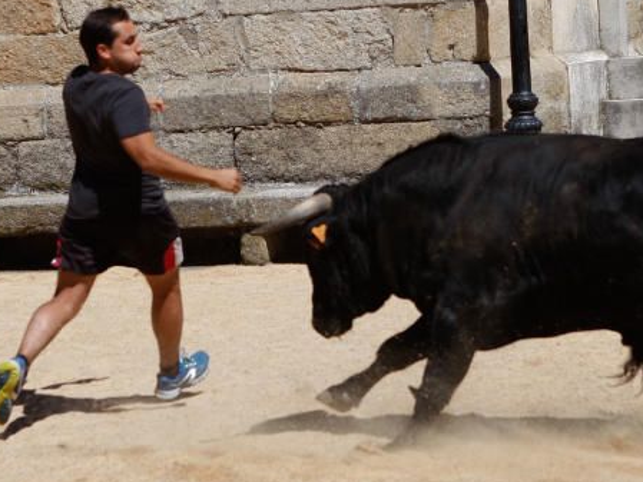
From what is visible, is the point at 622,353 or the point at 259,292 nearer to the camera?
the point at 622,353

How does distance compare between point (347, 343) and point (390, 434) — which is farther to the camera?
point (347, 343)

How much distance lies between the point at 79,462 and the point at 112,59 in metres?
1.44

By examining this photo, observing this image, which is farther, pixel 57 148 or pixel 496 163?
pixel 57 148

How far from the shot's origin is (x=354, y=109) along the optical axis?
1040 cm

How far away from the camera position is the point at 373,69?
10469 millimetres

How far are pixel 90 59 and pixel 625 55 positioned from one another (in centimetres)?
651

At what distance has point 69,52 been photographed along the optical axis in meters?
10.8

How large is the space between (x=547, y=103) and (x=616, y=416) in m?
4.23

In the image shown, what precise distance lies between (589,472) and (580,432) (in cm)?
58

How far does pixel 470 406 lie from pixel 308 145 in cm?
389

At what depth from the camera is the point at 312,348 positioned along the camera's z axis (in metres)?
8.01

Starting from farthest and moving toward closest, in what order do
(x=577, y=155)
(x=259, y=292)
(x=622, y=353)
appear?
(x=259, y=292) → (x=622, y=353) → (x=577, y=155)

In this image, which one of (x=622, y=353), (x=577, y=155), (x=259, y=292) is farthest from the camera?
(x=259, y=292)

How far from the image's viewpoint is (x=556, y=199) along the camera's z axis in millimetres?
5827

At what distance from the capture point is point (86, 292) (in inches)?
268

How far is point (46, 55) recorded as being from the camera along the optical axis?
35.7 feet

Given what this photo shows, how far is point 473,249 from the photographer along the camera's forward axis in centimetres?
591

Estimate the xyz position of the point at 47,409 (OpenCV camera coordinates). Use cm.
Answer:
(-100, 62, 699)

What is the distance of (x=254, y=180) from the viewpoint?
34.8ft

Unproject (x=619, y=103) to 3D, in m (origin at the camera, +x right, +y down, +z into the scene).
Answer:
(1.80, -0.83, 11.67)

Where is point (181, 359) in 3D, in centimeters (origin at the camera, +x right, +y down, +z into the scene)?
(-52, 44, 712)

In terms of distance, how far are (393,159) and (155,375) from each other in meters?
1.80
